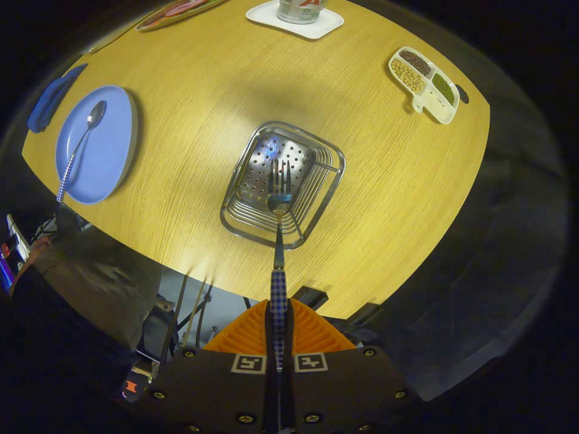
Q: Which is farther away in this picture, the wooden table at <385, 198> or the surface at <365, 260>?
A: The surface at <365, 260> is farther.
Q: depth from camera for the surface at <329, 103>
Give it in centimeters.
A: Roughly 20.8 centimeters.
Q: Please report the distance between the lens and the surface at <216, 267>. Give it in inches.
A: Depth: 11.3 inches.
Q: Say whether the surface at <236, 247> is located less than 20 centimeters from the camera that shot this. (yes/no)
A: no
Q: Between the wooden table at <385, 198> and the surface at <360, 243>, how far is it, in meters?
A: roughly 0.088 meters
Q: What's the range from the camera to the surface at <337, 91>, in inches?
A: 7.9 inches or so.
